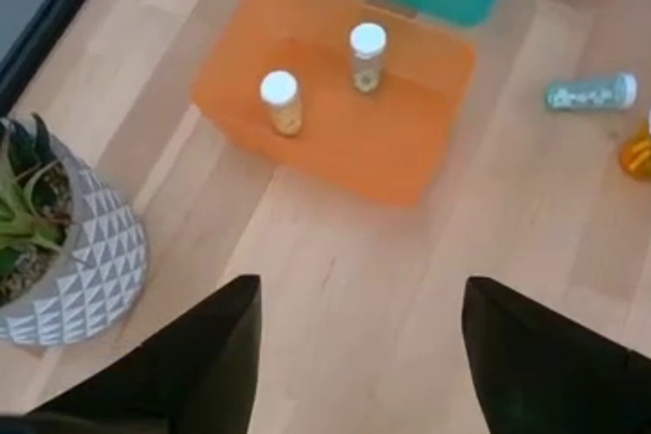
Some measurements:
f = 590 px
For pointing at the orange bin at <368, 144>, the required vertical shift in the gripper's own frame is down.
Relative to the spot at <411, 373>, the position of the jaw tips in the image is higher.
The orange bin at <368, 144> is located 375 millimetres from the end effector's fingertips.
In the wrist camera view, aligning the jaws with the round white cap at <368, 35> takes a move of 34 millimetres right and 30 millimetres up.
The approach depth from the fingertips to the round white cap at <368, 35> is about 356 millimetres.
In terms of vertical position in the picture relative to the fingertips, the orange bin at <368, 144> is further up.
